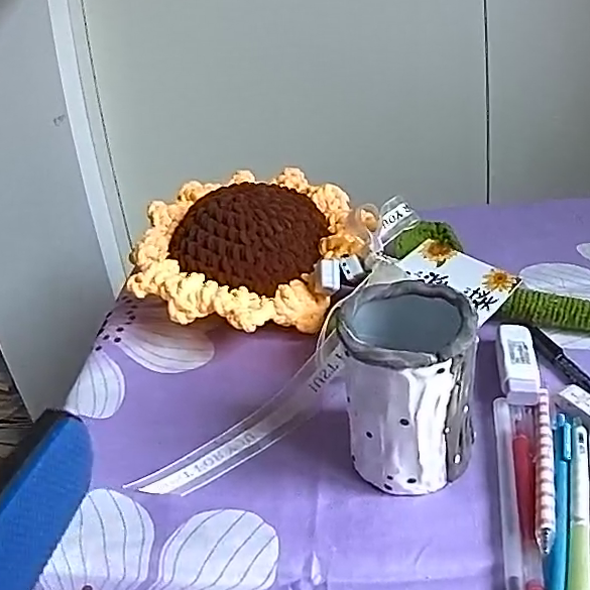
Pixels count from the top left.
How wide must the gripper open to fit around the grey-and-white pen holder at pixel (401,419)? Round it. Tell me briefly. Probably around 6 cm.
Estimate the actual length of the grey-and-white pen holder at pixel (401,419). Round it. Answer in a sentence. I'd put the grey-and-white pen holder at pixel (401,419) at 12 cm.
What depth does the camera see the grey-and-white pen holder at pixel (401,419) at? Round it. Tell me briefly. Approximately 29 cm.
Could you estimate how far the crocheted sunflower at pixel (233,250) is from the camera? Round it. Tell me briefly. Roughly 46 cm.
